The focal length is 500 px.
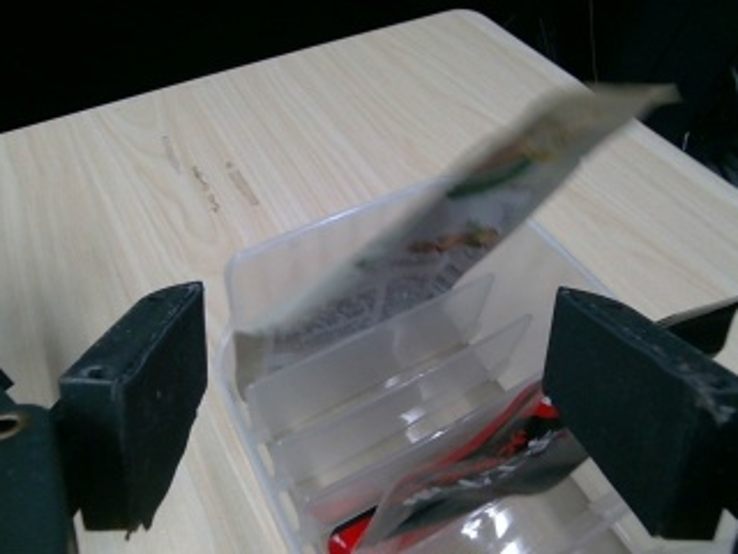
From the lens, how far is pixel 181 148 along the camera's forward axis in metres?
0.372

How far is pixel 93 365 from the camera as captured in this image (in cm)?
6.2

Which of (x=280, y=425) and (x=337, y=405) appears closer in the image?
(x=280, y=425)

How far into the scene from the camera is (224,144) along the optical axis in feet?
1.242

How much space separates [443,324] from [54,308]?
0.737ft

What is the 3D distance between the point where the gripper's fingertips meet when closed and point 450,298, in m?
0.135

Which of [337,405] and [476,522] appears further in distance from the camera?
[337,405]

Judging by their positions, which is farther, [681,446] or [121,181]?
[121,181]

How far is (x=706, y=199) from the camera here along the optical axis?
0.376 m

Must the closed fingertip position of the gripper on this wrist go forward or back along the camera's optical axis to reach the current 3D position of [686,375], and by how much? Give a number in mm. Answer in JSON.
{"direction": "back", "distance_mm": 43}

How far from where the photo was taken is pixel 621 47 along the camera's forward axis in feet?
4.037

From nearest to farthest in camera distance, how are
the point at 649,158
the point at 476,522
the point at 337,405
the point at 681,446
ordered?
1. the point at 681,446
2. the point at 476,522
3. the point at 337,405
4. the point at 649,158

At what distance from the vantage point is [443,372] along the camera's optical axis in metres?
0.231

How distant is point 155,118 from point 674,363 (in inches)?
16.13

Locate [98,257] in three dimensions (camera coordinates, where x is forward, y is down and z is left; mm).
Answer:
(304, -12, 172)

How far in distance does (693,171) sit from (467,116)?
0.172m

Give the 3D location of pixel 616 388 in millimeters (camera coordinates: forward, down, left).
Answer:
(82, 18, -39)

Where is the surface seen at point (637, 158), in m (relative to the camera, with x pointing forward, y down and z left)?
(0.401, -0.091, -0.205)

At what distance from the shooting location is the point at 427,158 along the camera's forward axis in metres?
0.383

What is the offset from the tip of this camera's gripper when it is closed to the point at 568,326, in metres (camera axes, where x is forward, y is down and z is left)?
(-0.018, 0.002, -0.037)

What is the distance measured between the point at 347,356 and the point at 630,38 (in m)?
1.297

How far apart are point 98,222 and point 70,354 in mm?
99

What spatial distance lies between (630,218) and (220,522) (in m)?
0.321

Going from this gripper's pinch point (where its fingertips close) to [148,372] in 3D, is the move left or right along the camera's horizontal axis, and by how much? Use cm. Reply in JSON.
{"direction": "left", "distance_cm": 3.0}

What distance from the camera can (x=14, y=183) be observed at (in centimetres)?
33.8

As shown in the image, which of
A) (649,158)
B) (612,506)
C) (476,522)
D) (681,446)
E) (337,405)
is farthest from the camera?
(649,158)

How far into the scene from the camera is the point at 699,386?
0.067 metres
